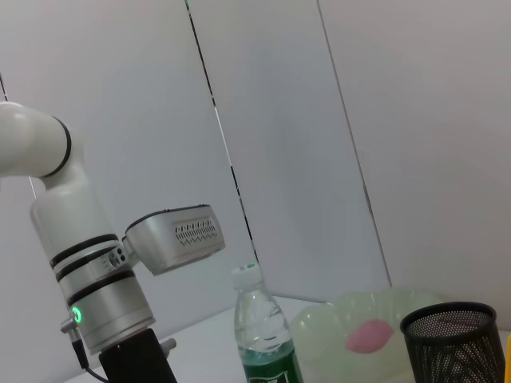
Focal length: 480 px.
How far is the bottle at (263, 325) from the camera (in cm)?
51.6
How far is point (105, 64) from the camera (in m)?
0.970
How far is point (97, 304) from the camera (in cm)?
42.3
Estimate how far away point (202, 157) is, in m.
1.056
